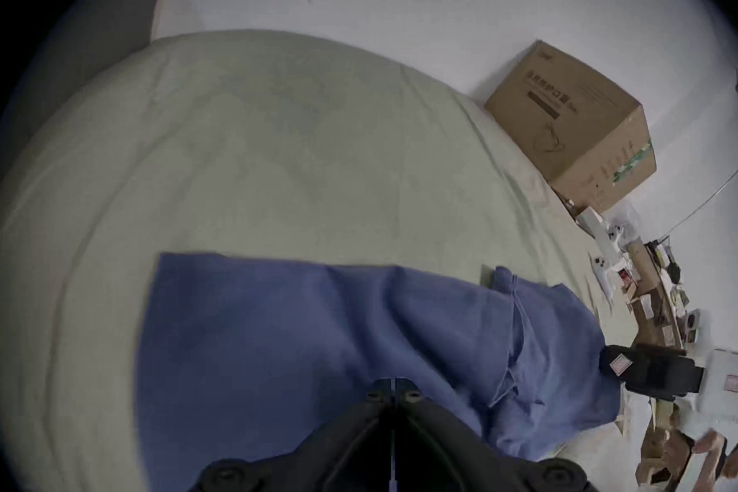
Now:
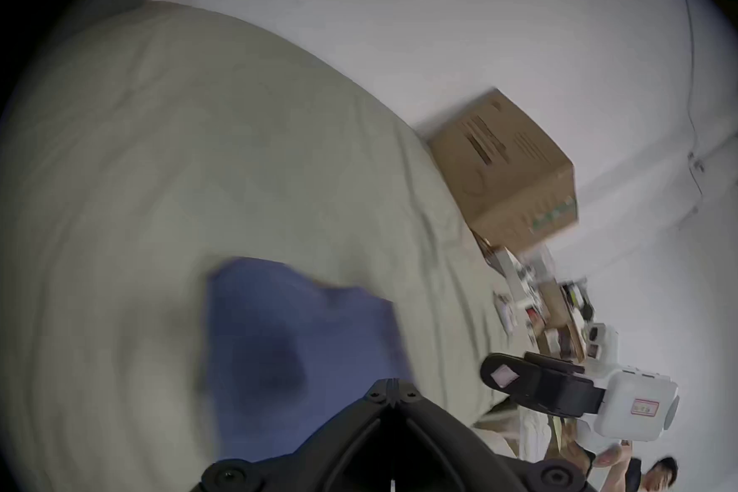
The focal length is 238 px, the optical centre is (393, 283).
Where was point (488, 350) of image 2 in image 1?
[598, 323]
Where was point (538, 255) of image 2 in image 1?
[623, 212]
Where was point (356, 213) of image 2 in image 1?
[441, 176]
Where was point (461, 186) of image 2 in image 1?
[534, 146]
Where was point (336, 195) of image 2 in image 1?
[415, 159]
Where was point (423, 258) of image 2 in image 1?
[520, 220]
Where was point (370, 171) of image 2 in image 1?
[442, 135]
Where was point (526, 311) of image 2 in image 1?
[619, 275]
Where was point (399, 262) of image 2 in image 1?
[499, 226]
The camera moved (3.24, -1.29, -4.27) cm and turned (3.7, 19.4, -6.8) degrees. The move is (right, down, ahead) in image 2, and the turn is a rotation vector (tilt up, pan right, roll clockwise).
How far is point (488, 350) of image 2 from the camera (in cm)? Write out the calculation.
Match in image 1: (598, 323)
Lens distortion: too large to triangulate
Depth ≈ 50.5 cm
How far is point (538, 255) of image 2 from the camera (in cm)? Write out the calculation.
Match in image 1: (623, 212)
Lens distortion: too large to triangulate
Depth ≈ 121.8 cm
